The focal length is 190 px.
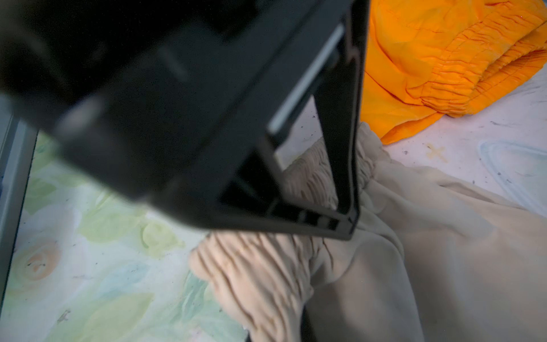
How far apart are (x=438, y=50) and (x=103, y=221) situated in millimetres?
337

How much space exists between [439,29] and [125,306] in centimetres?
35.5

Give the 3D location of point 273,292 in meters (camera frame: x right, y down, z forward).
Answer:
(-0.002, 0.043, 0.078)

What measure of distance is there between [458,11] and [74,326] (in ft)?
1.361

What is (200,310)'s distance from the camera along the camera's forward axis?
0.131m

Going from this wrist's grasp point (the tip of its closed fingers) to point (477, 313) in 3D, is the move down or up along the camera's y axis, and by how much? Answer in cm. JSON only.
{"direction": "down", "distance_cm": 3.2}

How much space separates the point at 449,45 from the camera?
0.609ft

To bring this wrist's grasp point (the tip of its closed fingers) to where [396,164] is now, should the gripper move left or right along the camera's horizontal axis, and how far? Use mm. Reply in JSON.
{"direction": "right", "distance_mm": 103}

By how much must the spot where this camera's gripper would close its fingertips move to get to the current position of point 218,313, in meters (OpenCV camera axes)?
(-0.039, 0.035, 0.036)

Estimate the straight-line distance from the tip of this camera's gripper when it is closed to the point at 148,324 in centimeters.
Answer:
10.1

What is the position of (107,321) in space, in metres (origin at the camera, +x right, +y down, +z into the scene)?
(-0.115, 0.090, 0.129)

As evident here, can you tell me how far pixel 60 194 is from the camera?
0.170 metres

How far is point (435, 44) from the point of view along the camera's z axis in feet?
0.625

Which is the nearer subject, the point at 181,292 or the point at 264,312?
the point at 264,312

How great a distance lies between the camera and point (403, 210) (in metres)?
0.146

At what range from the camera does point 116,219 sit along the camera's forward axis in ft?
0.526

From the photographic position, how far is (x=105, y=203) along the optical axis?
16.6 cm

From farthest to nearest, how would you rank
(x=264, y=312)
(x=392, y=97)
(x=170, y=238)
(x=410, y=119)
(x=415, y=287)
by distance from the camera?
(x=392, y=97) > (x=410, y=119) > (x=170, y=238) > (x=415, y=287) > (x=264, y=312)

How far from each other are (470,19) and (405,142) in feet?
0.436

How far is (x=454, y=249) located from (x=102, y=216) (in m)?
0.276

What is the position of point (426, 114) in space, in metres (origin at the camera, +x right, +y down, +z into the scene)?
(0.150, -0.060, 0.194)

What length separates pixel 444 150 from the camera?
0.188m

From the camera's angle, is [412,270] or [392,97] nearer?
[412,270]

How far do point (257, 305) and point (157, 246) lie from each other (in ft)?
0.375

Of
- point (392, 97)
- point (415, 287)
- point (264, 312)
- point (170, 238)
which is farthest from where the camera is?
point (392, 97)

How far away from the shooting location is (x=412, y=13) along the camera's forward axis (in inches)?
8.39

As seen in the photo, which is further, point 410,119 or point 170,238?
point 410,119
